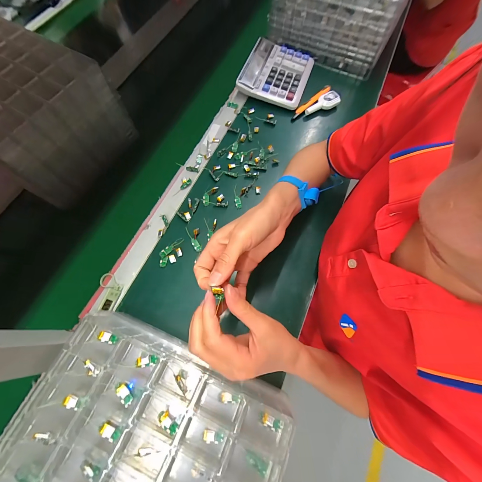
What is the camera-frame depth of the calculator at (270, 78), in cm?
57.0
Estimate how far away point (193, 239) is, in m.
0.428
